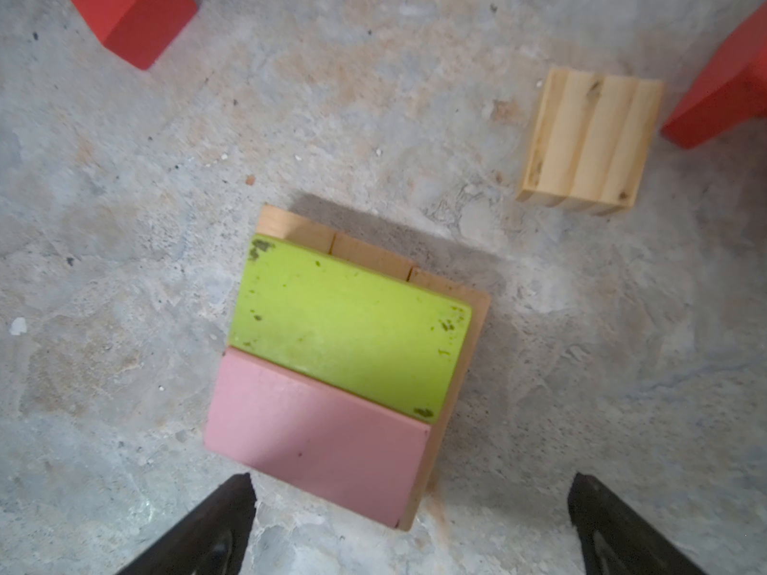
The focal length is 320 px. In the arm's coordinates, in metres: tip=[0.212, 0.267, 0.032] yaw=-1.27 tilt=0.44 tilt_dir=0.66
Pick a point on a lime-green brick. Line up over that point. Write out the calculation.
Lime-green brick: pixel (350, 324)
Going straight down, the gripper lands at: (405, 494)
Error right in the picture ~ -0.013 m
Error up in the picture ~ 0.047 m
Picture right, in the arm's axes = (cos(yaw), sin(yaw)) = (cos(-1.27), sin(-1.27)) = (0.296, -0.955)
Picture up, in the arm's axes = (-sin(yaw), cos(yaw)) = (0.955, 0.296)
Move = error right * picture right + error up * picture up = -0.013 * (0.296, -0.955) + 0.047 * (0.955, 0.296) = (0.041, 0.026) m
Target = tip + move = (0.212, 0.267) + (0.041, 0.026) = (0.253, 0.293) m
Distance to move = sqrt(0.041**2 + 0.026**2) = 0.049 m
Lined up already (within 0.02 m)? 0.049 >= 0.02, so no
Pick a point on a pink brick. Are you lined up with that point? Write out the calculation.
Pink brick: pixel (314, 432)
Going straight down, the gripper lands at: (405, 494)
Error right in the picture ~ -0.023 m
Error up in the picture ~ 0.020 m
Picture right, in the arm's axes = (cos(yaw), sin(yaw)) = (cos(-1.27), sin(-1.27)) = (0.296, -0.955)
Picture up, in the arm's axes = (-sin(yaw), cos(yaw)) = (0.955, 0.296)
Move = error right * picture right + error up * picture up = -0.023 * (0.296, -0.955) + 0.020 * (0.955, 0.296) = (0.012, 0.028) m
Target = tip + move = (0.212, 0.267) + (0.012, 0.028) = (0.224, 0.295) m
Distance to move = sqrt(0.012**2 + 0.028**2) = 0.030 m
Lined up (within 0.02 m)? 0.030 >= 0.02, so no
